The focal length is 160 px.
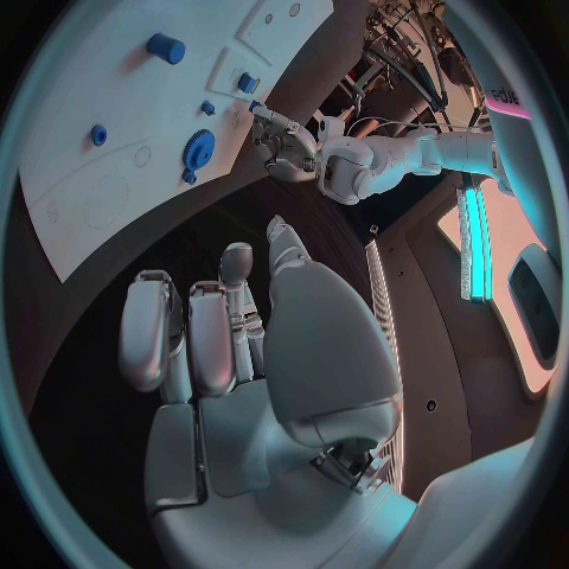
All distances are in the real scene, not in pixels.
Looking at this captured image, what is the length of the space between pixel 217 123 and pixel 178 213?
0.606 feet

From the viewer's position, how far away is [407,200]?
2198mm

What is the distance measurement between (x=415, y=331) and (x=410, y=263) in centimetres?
85.5

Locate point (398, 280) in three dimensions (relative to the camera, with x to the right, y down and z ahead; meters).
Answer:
(1.549, -0.044, 1.740)

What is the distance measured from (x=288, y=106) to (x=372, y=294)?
2145mm

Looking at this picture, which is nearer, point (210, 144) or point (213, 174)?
point (210, 144)

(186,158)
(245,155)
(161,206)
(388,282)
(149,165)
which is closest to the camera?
(149,165)

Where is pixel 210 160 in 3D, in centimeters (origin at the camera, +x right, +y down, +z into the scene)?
(-13.7, -19.8, 26.5)

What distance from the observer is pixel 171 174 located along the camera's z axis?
197 mm

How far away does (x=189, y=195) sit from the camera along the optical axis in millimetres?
300

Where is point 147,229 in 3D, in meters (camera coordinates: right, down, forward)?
(-0.250, -0.084, 0.235)

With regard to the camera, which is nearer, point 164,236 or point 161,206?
point 161,206

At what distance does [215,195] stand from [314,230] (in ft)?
3.95

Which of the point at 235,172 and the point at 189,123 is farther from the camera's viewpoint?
the point at 235,172

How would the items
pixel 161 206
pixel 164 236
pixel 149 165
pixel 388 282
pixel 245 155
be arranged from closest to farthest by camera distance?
pixel 149 165 < pixel 161 206 < pixel 164 236 < pixel 245 155 < pixel 388 282

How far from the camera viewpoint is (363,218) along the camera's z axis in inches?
106.17

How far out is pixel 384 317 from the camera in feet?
5.36

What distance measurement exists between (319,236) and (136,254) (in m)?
1.47

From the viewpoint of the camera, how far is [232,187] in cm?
48.5

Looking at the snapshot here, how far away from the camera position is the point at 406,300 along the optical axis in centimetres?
151.3

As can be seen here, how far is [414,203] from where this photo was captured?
215.6cm

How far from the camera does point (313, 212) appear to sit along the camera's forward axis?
165.3cm

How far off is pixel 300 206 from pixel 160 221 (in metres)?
1.37
